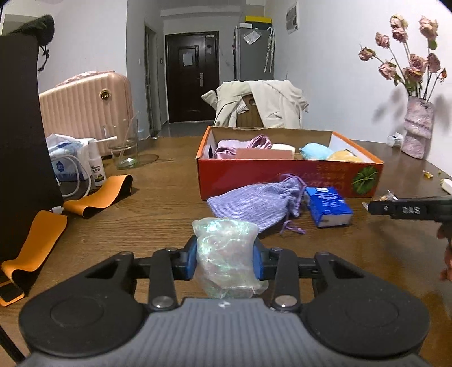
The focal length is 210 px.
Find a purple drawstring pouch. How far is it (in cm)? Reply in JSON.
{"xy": [260, 202], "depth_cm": 26.4}
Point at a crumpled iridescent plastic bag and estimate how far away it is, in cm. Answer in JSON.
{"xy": [226, 254], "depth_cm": 12.5}
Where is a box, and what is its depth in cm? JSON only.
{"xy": [282, 175], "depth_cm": 30.5}
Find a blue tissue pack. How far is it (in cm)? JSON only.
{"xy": [328, 206], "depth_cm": 26.9}
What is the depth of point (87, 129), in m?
0.459
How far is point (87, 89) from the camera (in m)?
0.417
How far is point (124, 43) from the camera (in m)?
1.967
